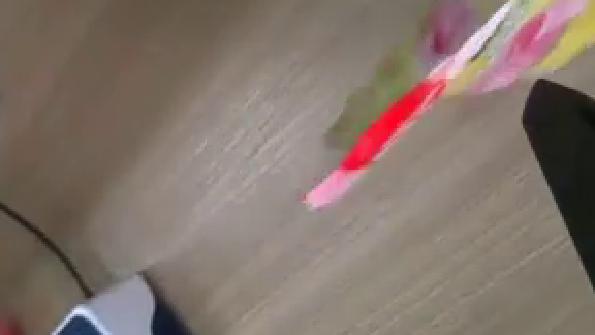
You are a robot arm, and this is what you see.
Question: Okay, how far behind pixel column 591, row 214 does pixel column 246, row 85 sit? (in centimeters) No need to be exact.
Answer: About 32 cm

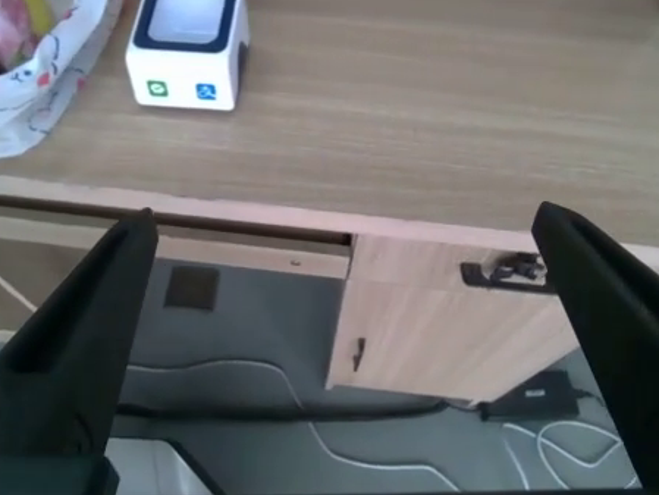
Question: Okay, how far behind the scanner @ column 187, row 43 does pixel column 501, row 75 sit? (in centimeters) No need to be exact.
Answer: About 9 cm

